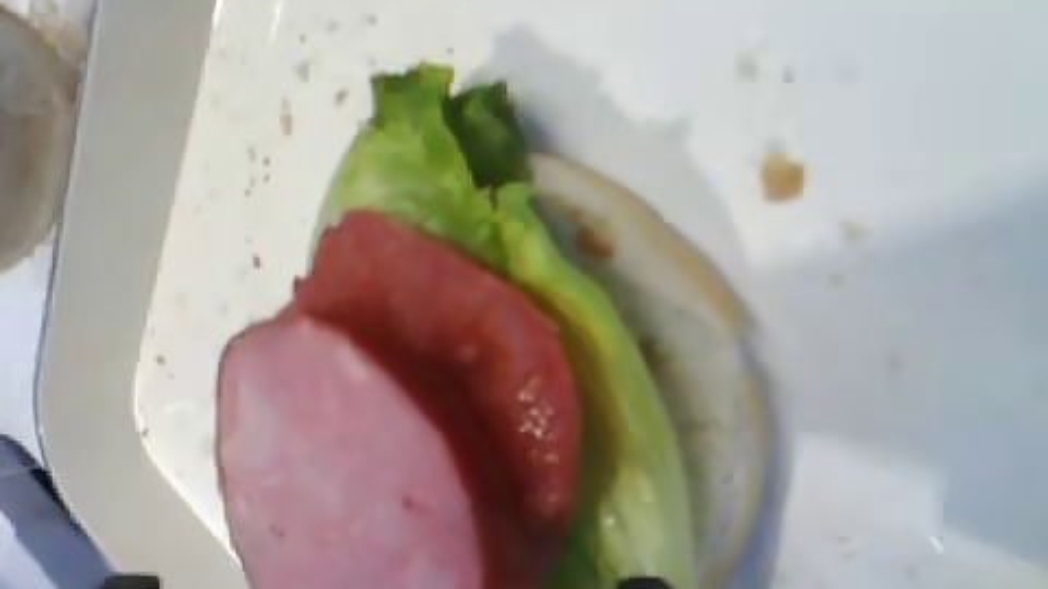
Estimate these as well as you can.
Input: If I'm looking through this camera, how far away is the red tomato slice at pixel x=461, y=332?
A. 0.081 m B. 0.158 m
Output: B
